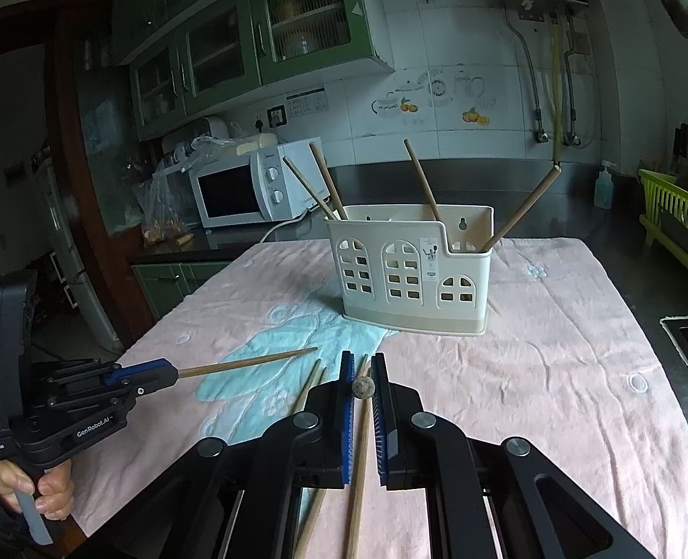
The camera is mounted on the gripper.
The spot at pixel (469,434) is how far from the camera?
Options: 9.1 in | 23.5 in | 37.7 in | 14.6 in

9.1 in

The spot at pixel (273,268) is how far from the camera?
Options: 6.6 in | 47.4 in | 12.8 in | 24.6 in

24.6 in

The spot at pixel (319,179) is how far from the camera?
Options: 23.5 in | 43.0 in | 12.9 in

43.0 in

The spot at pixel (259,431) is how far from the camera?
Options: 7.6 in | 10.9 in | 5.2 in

10.9 in

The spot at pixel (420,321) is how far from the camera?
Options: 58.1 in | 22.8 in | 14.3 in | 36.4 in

14.3 in

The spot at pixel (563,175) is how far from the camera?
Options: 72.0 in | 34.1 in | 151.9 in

34.1 in

